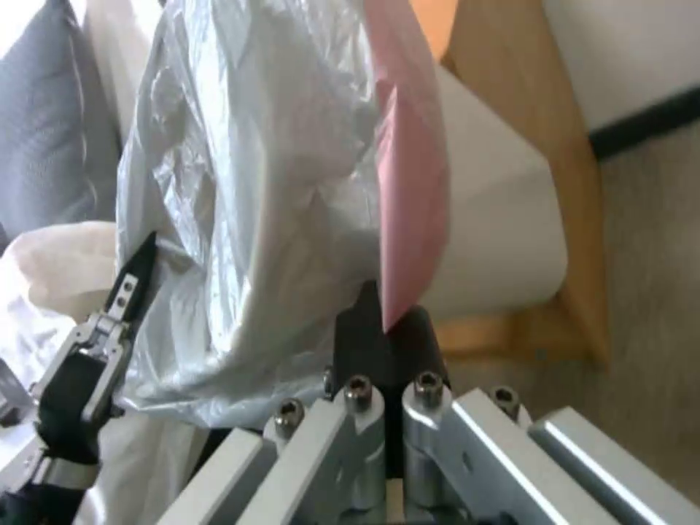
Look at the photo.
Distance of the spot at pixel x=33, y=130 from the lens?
It's roughly 57.2 centimeters from the lens.
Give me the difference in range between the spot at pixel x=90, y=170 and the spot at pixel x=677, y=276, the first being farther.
I'd say 8.3 centimeters.
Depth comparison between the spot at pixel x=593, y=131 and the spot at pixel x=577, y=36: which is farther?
The more distant is the spot at pixel x=593, y=131.
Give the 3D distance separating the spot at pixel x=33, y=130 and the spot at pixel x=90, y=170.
About 9.0 centimeters, straight-line.
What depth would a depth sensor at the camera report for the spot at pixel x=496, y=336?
58.1 centimeters or so.
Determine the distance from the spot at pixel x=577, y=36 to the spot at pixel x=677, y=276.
I get 31.5 centimeters.
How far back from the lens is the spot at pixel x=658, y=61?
The depth is 56.1 centimeters.
